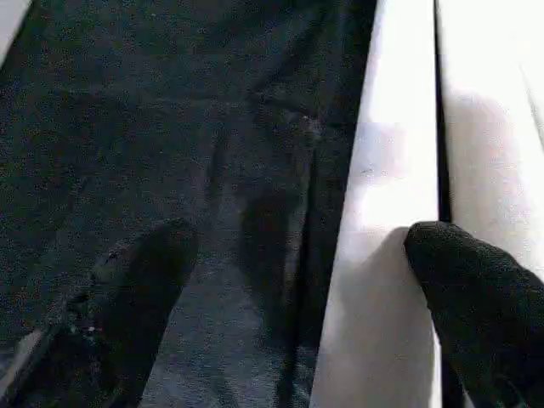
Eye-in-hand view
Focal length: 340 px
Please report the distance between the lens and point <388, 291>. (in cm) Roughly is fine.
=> 9 centimetres.
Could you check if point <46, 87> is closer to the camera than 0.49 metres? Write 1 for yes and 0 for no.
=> 1
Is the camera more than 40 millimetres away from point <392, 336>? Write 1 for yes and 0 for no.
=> 1
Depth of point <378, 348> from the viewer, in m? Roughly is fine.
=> 0.09 metres.
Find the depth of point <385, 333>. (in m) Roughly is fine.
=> 0.09 metres.
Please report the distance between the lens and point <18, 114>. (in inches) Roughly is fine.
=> 8 inches.
